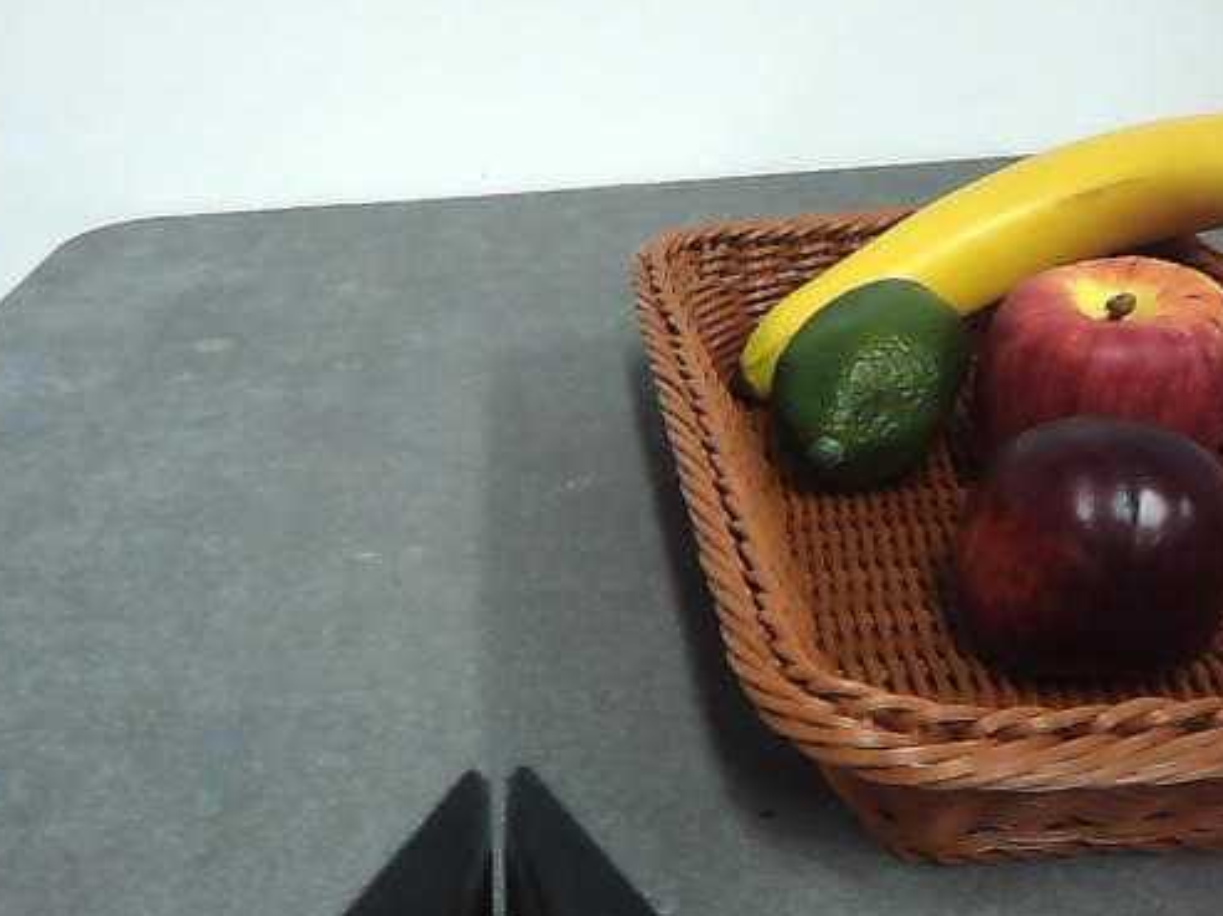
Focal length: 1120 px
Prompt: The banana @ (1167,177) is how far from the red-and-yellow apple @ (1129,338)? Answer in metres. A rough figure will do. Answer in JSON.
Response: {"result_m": 0.10}

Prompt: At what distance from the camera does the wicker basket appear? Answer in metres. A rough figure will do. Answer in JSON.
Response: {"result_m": 0.20}

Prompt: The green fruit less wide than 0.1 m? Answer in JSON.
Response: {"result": true}

